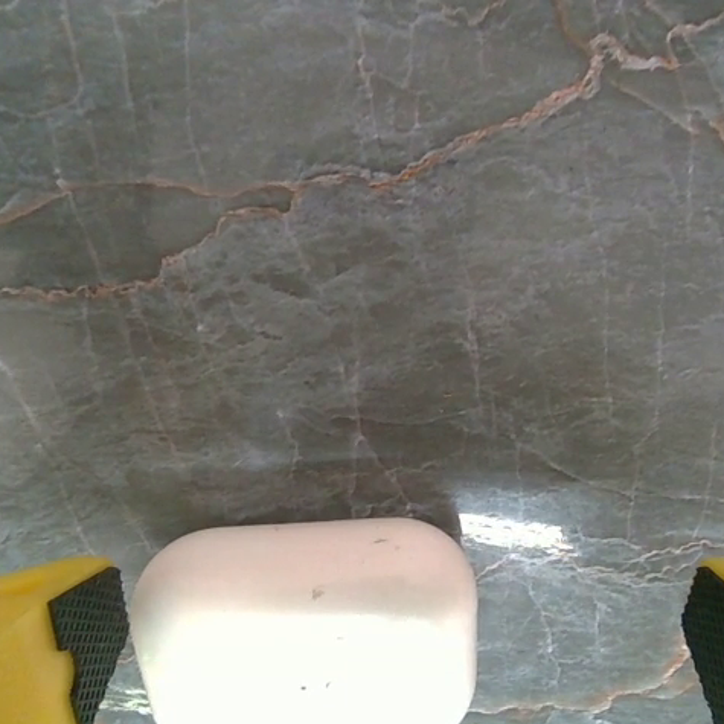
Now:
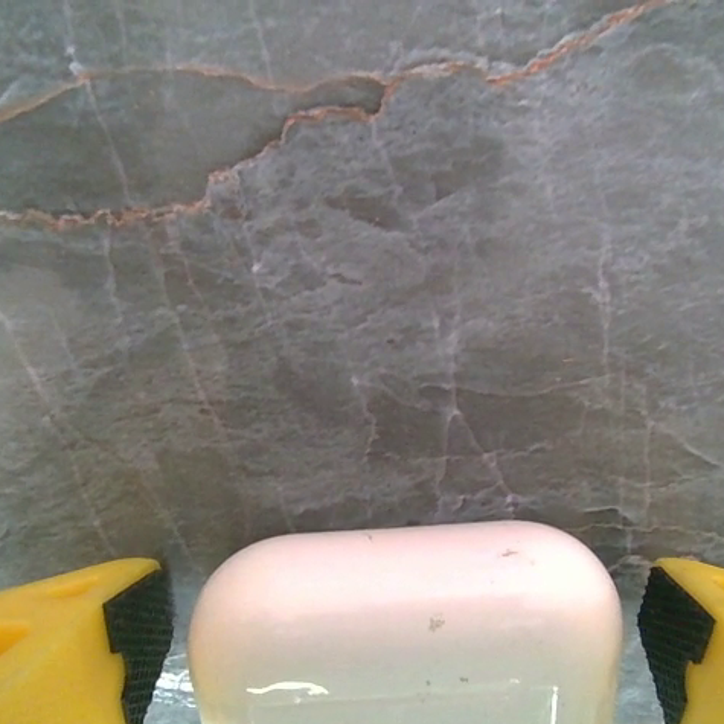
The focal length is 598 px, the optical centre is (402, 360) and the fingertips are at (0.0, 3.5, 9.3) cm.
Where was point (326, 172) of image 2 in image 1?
[251, 255]
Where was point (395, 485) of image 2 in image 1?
[316, 496]
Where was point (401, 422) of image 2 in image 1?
[318, 446]
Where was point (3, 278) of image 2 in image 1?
[6, 338]
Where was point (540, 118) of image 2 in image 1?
[412, 212]
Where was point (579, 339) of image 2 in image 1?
[456, 379]
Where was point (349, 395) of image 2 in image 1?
[276, 425]
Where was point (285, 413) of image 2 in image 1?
[226, 440]
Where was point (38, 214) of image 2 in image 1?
[33, 289]
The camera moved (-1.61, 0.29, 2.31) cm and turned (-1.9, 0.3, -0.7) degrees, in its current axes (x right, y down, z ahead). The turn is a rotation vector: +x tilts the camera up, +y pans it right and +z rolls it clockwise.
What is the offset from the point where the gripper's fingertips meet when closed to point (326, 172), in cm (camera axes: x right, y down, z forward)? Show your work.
In image 1: (251, 255)
Lens distortion: small
With the camera's turn undone = (251, 255) rotated by (1.9, -0.3, 0.7) degrees = (248, 232)
Parallax in x = 248 − 326 = -78 px
Pixels from centre = 248 − 402 = -154 px
Depth = (focal length × move right − pixels from centre × move ahead) / parallax = (598 × (-1.61) − (-154) × 2.31) / (-78) = (-962.78 − (-355.74)) / (-78) = -607.04 / (-78) = 7.8 cm
Right of the camera = (x − centre x) × depth / focal length = (326 − 402) × 7.8 / 598 = -1.0 cm
Down from the camera = (y − centre y) × depth / focal length = (172 − 360) × 7.8 / 598 = -2.5 cm
Offset = (right, down, depth) − fingertips = (-1.0, -2.5, 7.8) − (0.0, 3.5, 9.3) = (-1.0, -6.0, -1.5) cm
Between the fingers? no
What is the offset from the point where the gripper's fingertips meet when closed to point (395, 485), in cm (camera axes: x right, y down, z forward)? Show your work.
In image 1: (316, 496)
Lens distortion: small
With the camera's turn undone = (316, 496) rotated by (1.9, -0.3, 0.7) degrees = (312, 474)
Parallax in x = 312 − 395 = -83 px
Pixels from centre = 312 − 402 = -90 px
Depth = (focal length × move right − pixels from centre × move ahead) / parallax = (598 × (-1.61) − (-90) × 2.31) / (-83) = (-962.78 − (-207.9)) / (-83) = -754.88 / (-83) = 9.1 cm
Right of the camera = (x − centre x) × depth / focal length = (395 − 402) × 9.1 / 598 = -0.1 cm
Down from the camera = (y − centre y) × depth / focal length = (485 − 360) × 9.1 / 598 = 1.9 cm
Offset = (right, down, depth) − fingertips = (-0.1, 1.9, 9.1) − (0.0, 3.5, 9.3) = (-0.1, -1.6, -0.2) cm
Between the fingers? maybe
